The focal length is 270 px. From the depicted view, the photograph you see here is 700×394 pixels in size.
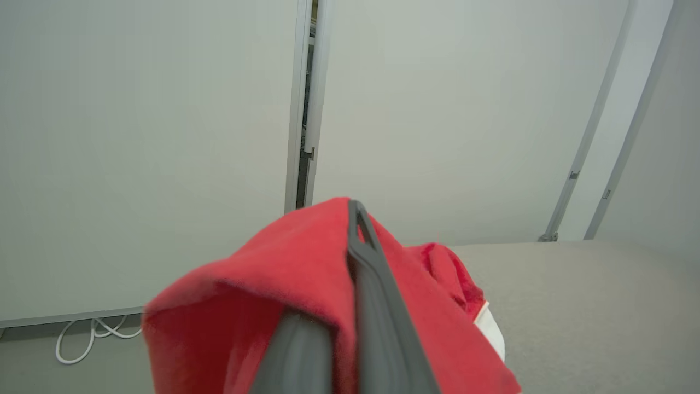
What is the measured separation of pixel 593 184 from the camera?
102.1 cm

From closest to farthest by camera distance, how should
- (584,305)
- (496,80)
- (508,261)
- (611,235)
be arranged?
(584,305), (508,261), (496,80), (611,235)

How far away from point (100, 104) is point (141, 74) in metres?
0.095

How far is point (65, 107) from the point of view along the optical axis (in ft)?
1.534

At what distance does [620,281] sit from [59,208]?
111.2cm

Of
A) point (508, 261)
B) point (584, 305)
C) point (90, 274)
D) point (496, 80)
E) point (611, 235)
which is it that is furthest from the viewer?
point (611, 235)

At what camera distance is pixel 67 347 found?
23.37 inches

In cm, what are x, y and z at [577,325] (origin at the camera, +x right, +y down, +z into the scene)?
(31.8, 17.9, 35.4)

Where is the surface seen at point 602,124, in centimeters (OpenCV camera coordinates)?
(96.6, -27.1, 96.6)

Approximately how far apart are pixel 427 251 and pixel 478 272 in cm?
22.2

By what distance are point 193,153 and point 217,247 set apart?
24.0 cm

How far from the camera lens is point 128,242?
1.932 ft

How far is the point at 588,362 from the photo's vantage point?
295 millimetres

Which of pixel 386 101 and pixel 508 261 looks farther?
pixel 386 101

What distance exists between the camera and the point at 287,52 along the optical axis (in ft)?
1.876

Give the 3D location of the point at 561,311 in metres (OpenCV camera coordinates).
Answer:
(0.312, 0.168, 0.376)

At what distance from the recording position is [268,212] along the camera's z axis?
27.07 inches

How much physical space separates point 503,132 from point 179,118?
2.991 ft

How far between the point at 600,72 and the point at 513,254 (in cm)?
88.8

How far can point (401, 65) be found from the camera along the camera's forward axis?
2.181 ft

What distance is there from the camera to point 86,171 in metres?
0.513

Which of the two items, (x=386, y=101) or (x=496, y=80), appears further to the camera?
(x=496, y=80)
